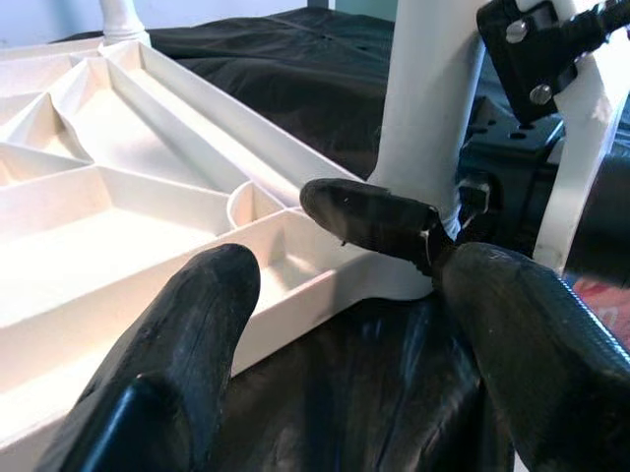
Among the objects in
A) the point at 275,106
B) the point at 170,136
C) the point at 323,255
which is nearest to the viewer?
the point at 323,255

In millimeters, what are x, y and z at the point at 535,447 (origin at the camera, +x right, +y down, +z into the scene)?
(35, 34, 67)

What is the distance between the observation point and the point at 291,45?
545 mm

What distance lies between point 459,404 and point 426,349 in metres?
0.03

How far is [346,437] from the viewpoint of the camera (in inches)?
5.78

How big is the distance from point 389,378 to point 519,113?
0.361 feet

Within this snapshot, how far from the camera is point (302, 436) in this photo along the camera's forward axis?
147 millimetres

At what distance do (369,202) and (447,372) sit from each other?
0.08 m

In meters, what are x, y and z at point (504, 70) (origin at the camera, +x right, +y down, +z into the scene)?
(0.059, -0.055, 0.129)

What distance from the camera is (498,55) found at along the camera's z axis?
5.03 inches

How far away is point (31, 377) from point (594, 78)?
0.21m

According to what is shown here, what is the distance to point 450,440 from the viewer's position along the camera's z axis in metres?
0.15

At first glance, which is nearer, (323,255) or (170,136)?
(323,255)

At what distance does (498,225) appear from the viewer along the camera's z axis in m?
0.15

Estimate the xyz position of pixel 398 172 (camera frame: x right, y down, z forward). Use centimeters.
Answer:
(3.2, -2.8, 16.5)

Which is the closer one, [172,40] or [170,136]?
[170,136]

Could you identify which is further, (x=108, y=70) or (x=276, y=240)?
(x=108, y=70)

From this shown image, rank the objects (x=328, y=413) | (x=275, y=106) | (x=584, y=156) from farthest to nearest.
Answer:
(x=275, y=106) > (x=328, y=413) > (x=584, y=156)

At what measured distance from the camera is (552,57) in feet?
0.39

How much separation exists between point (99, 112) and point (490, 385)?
35.5 cm

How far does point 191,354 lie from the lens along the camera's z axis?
63mm

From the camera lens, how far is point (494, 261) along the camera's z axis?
81mm
